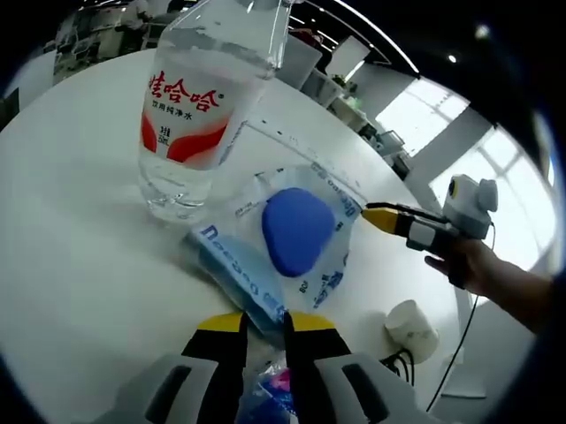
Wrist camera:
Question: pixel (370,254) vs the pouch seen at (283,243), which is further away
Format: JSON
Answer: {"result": "pixel (370,254)"}

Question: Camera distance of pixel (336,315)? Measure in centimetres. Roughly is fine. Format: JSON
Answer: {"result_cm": 16}

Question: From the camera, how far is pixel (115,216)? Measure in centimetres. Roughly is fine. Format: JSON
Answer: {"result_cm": 11}

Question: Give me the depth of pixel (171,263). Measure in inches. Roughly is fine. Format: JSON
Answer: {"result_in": 5}

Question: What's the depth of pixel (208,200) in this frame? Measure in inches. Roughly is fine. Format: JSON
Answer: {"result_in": 6}

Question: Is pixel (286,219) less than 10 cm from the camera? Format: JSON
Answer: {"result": false}

